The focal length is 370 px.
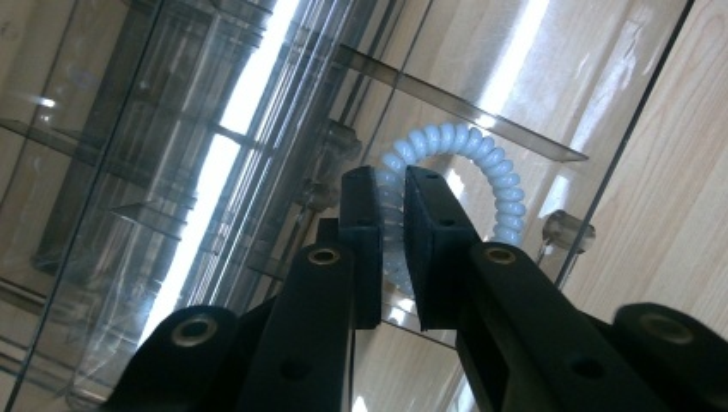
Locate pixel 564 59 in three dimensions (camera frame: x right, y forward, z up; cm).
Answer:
(10.5, 19.5, 7.7)

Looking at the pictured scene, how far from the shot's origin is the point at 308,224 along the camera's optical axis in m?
0.203

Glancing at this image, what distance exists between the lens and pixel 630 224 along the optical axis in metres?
0.199

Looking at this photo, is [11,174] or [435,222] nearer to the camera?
[435,222]

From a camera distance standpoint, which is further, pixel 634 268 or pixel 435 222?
pixel 634 268

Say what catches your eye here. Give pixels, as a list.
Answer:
- white spiral coil ring (467,150)

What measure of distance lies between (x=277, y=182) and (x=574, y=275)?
0.168 metres

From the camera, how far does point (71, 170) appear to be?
192mm

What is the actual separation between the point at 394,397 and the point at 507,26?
0.210 metres

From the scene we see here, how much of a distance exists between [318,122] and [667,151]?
18.6 centimetres

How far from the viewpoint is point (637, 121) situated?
0.195 meters

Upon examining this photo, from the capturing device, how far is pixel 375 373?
0.208m

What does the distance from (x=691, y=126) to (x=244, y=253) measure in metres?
0.246

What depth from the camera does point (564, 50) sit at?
0.638 ft

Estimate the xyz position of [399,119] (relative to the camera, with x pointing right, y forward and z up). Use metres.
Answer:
(0.019, 0.198, 0.046)

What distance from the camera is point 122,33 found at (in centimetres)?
18.9

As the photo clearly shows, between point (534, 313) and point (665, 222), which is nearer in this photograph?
point (534, 313)

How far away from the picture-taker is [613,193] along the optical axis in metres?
0.199
